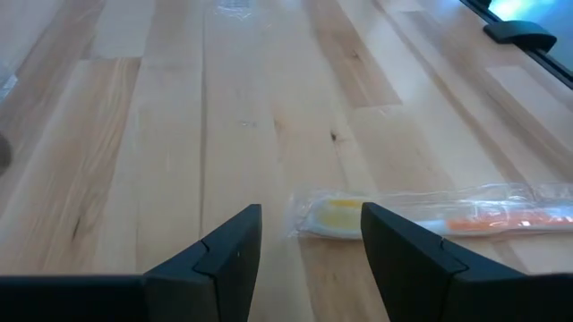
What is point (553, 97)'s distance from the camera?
0.692 ft

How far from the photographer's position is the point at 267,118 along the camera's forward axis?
7.07 inches

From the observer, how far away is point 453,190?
0.503 ft

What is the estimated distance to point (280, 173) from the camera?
0.154 meters

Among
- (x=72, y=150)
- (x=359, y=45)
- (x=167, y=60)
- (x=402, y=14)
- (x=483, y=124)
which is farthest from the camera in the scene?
(x=402, y=14)

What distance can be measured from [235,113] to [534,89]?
0.727 feet

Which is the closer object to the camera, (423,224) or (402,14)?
(423,224)

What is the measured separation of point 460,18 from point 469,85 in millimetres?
118

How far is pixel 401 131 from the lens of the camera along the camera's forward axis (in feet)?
0.589

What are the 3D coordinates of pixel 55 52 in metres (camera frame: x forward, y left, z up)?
(0.211, 0.171, 0.082)

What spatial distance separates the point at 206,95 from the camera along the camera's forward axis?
191mm

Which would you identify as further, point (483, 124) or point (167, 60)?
point (167, 60)

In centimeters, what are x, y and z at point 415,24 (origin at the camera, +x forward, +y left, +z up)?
(27.3, -12.1, 13.2)

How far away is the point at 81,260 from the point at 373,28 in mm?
273

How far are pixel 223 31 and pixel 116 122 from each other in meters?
0.122

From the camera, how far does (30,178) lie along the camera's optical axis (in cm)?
14.3

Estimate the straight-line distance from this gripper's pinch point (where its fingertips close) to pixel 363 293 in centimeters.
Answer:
4.1

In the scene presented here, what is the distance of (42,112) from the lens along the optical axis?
0.172 metres

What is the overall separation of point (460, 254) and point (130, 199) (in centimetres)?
13.7

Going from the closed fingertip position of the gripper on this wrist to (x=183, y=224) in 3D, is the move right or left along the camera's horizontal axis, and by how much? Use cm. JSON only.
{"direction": "left", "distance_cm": 5.8}

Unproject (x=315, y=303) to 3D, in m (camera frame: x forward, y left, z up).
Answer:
(0.115, -0.011, -0.056)

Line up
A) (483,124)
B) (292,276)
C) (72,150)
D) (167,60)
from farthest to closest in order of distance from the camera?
1. (167,60)
2. (483,124)
3. (72,150)
4. (292,276)

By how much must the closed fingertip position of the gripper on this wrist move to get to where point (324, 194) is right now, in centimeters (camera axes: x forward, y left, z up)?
(3.7, -0.8, 0.3)

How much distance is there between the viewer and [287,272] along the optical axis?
122 millimetres

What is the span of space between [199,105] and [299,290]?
0.126 metres

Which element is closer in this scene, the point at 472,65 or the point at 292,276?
the point at 292,276

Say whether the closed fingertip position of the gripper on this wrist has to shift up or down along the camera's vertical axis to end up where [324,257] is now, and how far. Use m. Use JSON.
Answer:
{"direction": "down", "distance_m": 0.022}
